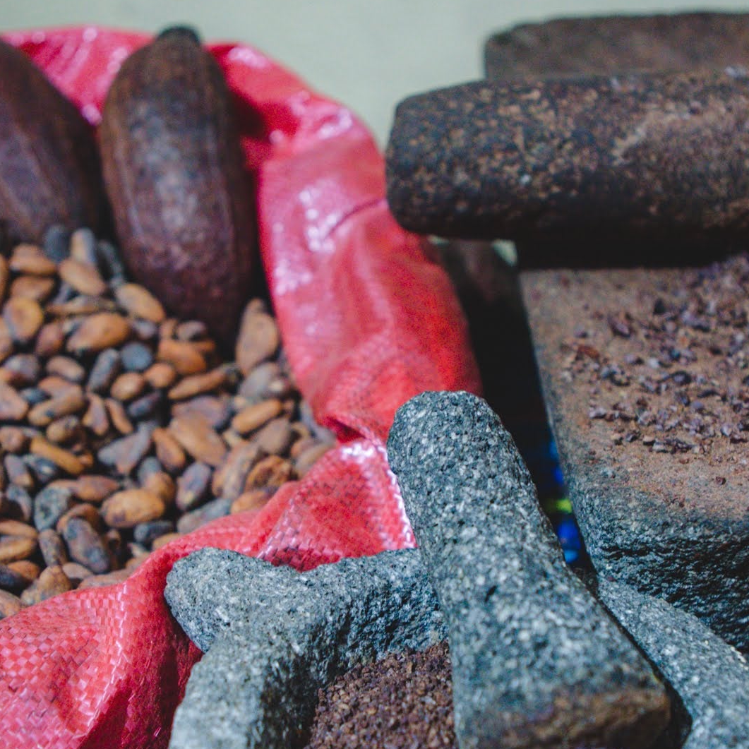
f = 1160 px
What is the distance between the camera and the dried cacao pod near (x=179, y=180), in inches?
Estimated at 18.4 inches.
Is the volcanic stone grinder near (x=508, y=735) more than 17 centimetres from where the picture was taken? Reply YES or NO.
YES
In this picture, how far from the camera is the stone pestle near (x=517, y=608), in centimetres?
Maybe 27.2 centimetres.
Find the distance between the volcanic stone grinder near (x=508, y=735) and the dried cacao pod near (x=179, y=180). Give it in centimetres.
~30.7 centimetres
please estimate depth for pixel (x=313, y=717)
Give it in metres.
0.296 metres from the camera.
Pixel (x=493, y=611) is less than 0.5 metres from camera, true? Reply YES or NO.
YES
